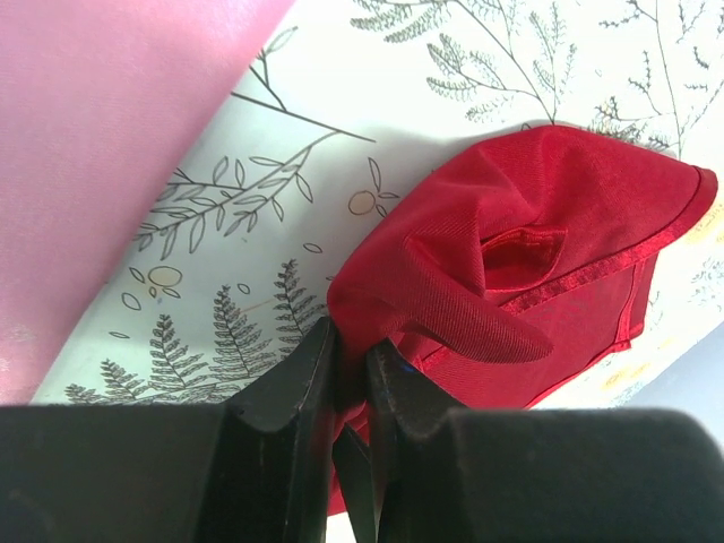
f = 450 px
Estimate how far the deep red napkin at pixel <506, 274> sits to the left or right of the gripper tips. (Unit: millimetres)
Answer:
Right by 57 millimetres
Compute the lateral displacement of the larger pink cloth at pixel <114, 84> from the center of the fingertips. (Unit: millimetres)
Answer:
Left by 40 millimetres
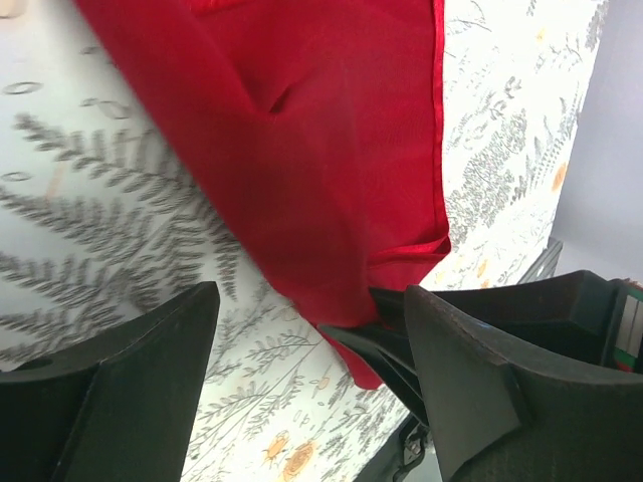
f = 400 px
Estimate how far the red napkin at pixel <297, 107> sits to the left or right of the gripper tips. (Unit: millimetres)
Answer:
Left by 5 millimetres
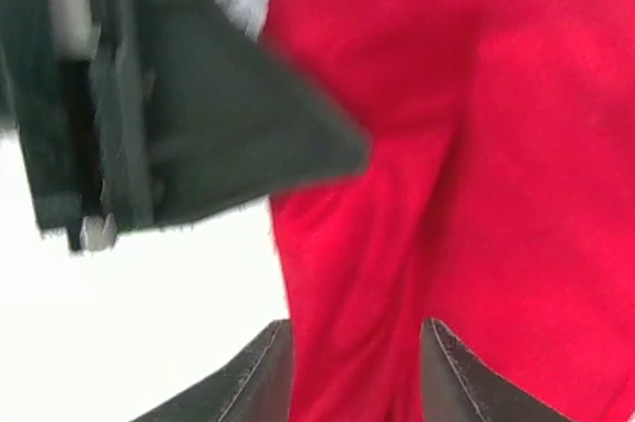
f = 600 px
Estimate how far the cloth at pixel <591, 104> sits to the left or right of the gripper tips. (Unit: millimetres)
Answer:
Right by 77 millimetres
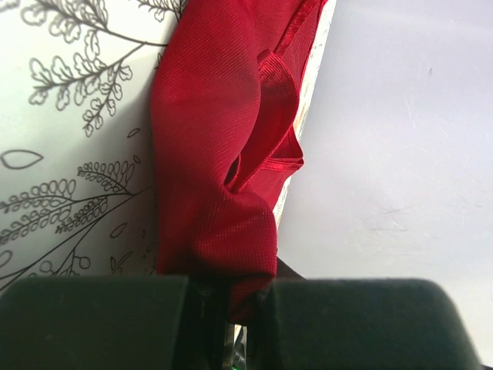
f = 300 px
Estimate how far the red napkin at pixel <225, 96> sits to the left or right of the gripper tips. (Unit: millimetres)
Answer:
Left by 3 millimetres
